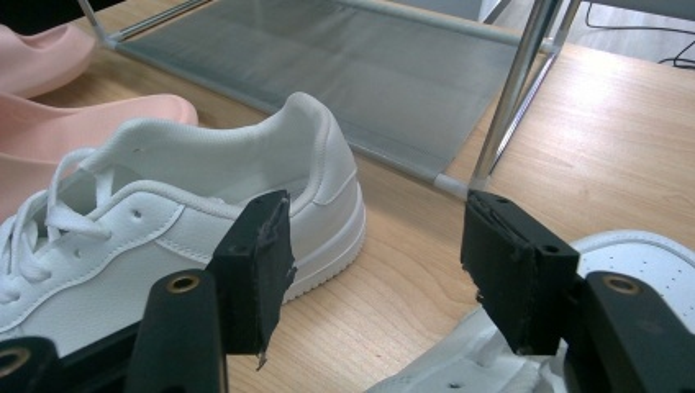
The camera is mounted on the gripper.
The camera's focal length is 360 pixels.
Question: What's the depth to the two-tier metal rack at (328,74)? No need to be exact.
Answer: 384 millimeters

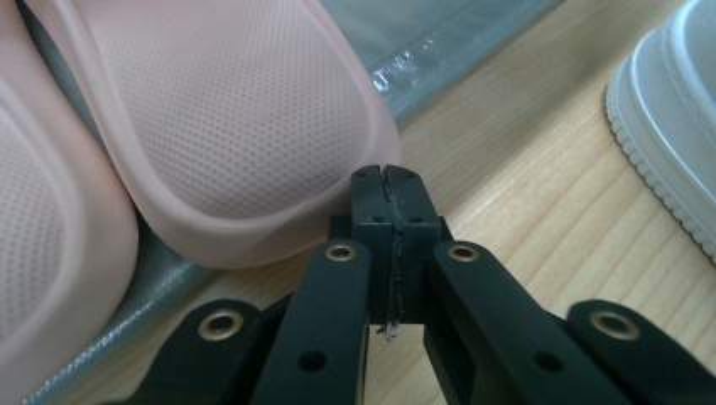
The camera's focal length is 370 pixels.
Question: What's the depth to the pink slipper at (245,127)? No need to be exact.
Answer: 114 millimeters

